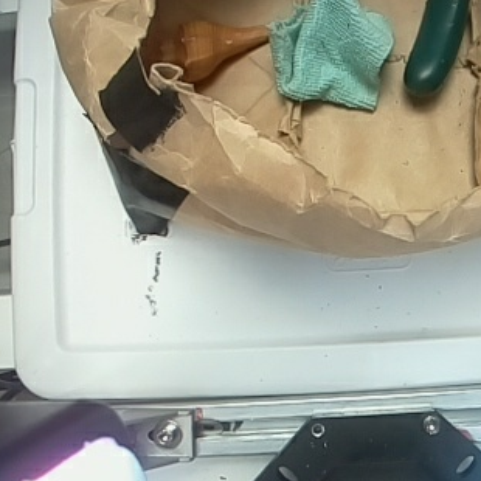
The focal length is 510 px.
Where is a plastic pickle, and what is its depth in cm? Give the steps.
Pixel: (439, 36)
Endpoints: (418, 32), (459, 45)
Size in pixels = √((459 − 418)² + (45 − 32)²) = 43 px
Real size ≈ 2.4 cm
Depth = focal length × real size / size in pixels = 510 × 2.4 / 43 = 28.5 cm
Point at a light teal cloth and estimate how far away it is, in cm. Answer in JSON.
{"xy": [335, 33], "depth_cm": 27.5}
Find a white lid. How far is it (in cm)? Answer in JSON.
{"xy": [380, 307], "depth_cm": 28.7}
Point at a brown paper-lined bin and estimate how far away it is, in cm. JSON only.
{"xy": [348, 207], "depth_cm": 15.9}
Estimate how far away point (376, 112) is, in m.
0.297
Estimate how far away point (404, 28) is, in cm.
29.9
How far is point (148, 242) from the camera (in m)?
0.291
